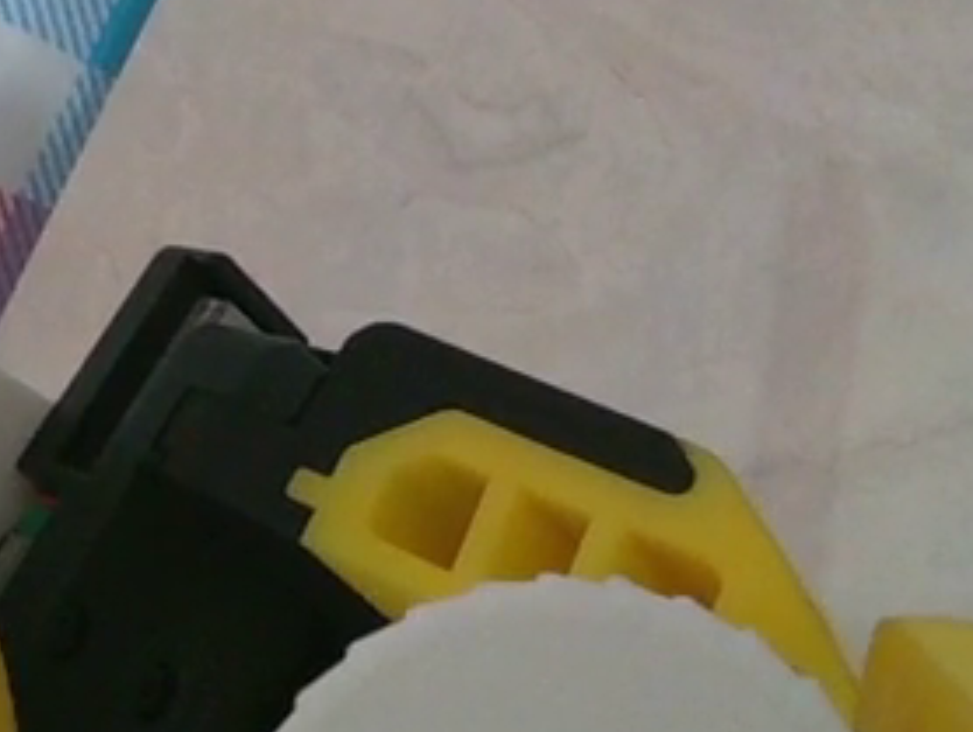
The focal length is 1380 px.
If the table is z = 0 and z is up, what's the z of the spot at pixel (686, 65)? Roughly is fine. 0 centimeters
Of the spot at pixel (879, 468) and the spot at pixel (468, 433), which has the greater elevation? The spot at pixel (468, 433)
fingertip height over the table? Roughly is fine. 31 centimeters
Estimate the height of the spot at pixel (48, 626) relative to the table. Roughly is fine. 30 centimeters
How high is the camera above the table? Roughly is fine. 38 centimeters
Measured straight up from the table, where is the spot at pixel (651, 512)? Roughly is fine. 27 centimeters
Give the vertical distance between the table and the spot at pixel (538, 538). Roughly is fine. 27 centimeters
